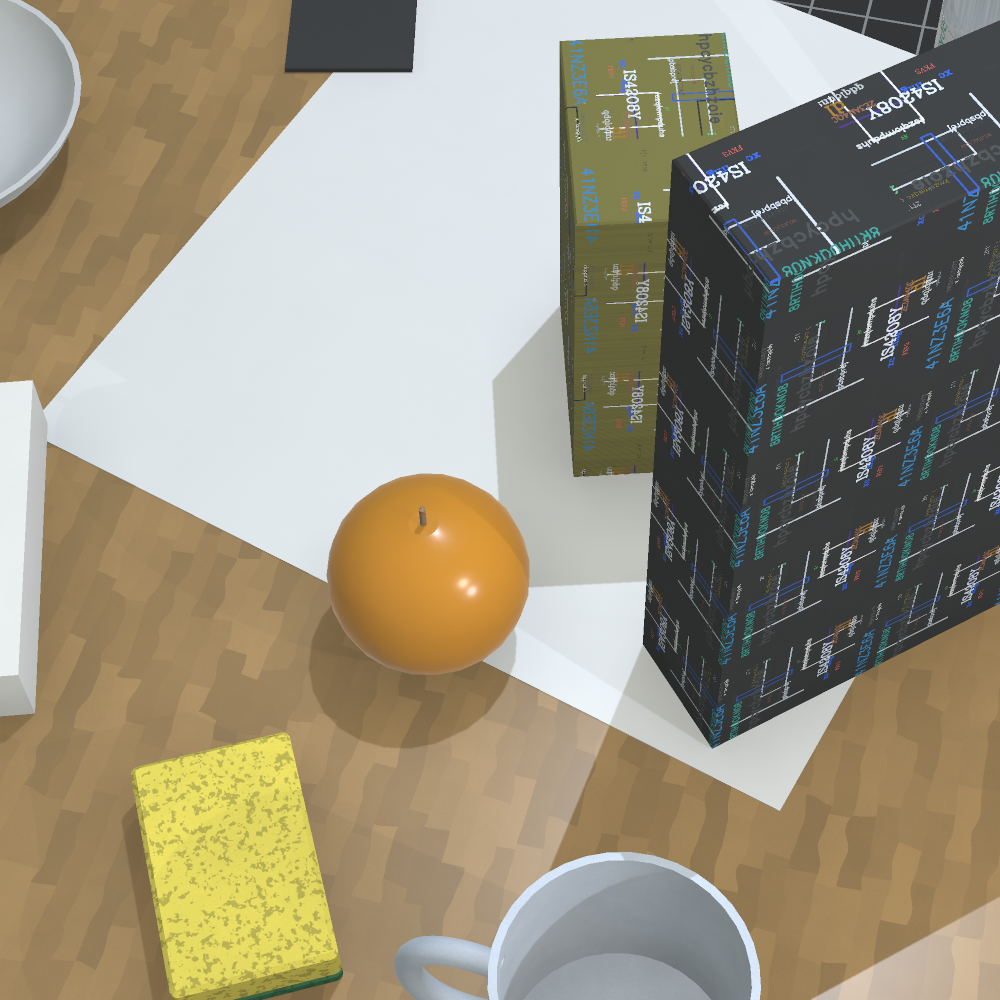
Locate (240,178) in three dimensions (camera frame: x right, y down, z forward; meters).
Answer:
(-0.124, -0.153, 1.029)

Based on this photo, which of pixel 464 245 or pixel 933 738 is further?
pixel 464 245

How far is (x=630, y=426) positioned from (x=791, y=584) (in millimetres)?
147

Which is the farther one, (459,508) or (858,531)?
(459,508)

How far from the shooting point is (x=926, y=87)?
65.3 centimetres

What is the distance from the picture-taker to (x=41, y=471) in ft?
3.043

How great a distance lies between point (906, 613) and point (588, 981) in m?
0.190

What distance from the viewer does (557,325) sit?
0.974 m

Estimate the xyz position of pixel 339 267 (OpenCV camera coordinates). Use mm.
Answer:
(-74, -107, 996)

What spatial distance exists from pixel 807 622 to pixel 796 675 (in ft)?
0.132

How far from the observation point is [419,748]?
0.859 meters

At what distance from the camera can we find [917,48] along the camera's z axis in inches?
88.04

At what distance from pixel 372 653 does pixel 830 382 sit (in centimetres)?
24.9

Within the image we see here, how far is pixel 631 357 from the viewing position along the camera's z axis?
0.859 metres

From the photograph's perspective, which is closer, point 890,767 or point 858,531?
point 858,531

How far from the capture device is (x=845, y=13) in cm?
226.7

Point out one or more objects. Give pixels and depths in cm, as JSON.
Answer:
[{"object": "box", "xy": [625, 224], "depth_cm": 79.2}]

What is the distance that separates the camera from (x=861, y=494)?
2.447 feet
